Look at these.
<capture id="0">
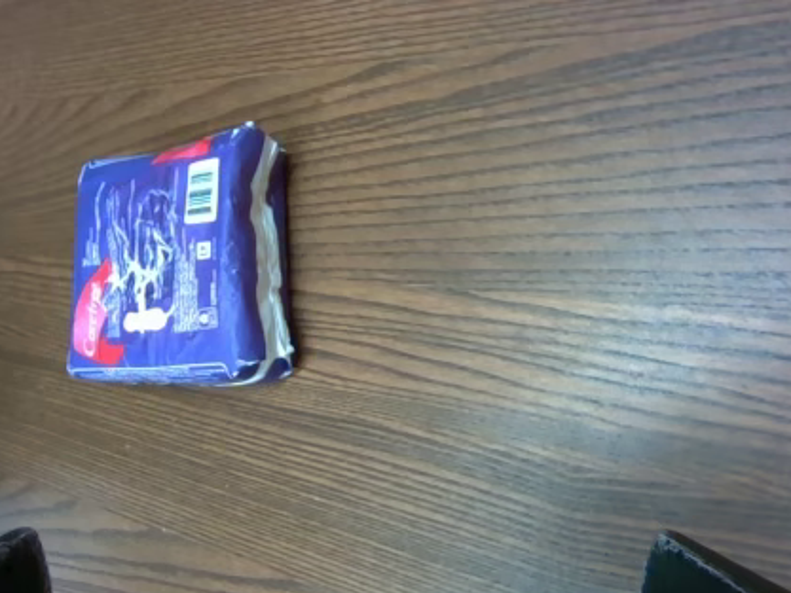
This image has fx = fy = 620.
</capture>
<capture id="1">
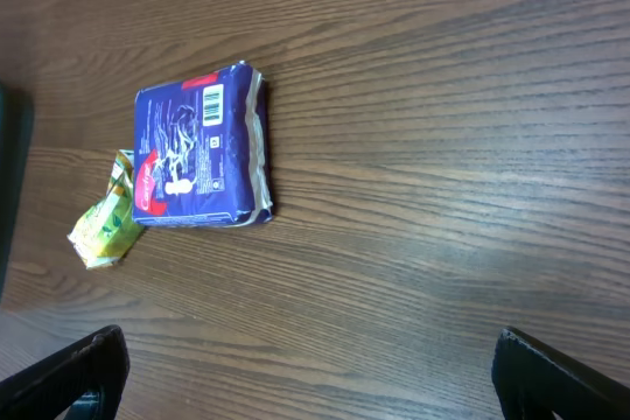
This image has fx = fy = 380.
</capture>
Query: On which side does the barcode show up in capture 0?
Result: Left.
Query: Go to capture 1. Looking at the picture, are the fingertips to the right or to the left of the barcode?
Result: Right.
